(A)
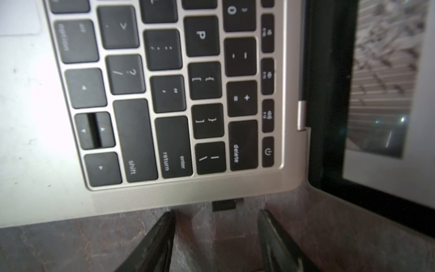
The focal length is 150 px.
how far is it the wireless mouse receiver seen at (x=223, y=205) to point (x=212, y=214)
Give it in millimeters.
13mm
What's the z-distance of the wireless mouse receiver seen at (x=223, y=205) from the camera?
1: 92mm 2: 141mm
1
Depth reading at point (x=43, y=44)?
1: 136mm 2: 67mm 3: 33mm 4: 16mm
2
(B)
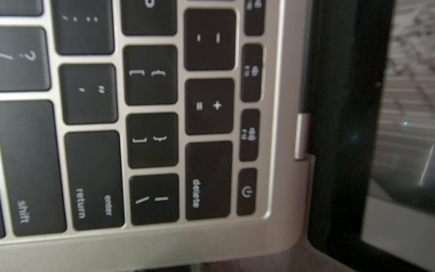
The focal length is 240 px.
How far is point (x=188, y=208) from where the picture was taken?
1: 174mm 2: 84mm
2
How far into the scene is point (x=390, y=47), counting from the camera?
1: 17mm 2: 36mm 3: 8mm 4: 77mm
4
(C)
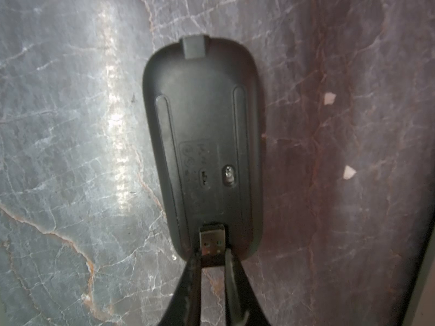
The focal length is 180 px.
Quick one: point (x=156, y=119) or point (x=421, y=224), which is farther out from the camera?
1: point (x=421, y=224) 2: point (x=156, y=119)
1
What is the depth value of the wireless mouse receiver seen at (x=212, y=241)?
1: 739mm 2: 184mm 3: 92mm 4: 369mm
3
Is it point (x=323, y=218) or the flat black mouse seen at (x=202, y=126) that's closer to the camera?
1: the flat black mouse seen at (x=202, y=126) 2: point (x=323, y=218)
1
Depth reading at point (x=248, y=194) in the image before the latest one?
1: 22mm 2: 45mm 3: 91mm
3
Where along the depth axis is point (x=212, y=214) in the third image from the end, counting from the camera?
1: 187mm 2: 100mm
2
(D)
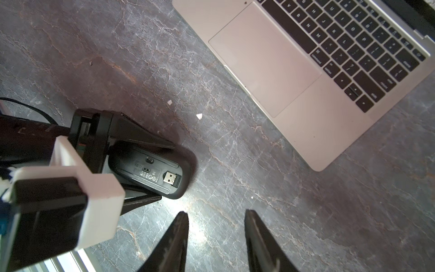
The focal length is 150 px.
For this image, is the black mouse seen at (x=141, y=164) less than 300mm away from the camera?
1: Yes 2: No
1
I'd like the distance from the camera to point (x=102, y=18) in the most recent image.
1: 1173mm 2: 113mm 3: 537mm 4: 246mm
4
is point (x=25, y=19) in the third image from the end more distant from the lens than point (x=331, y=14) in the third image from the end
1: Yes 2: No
2
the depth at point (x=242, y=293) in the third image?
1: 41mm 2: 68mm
2
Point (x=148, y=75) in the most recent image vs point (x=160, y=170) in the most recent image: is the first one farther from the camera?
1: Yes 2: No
1
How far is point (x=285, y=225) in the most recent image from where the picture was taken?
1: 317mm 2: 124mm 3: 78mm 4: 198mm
4
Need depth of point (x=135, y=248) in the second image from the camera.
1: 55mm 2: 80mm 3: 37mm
2
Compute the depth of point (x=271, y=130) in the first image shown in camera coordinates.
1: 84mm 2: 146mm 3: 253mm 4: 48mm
1
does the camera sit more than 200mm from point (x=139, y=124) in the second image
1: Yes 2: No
2
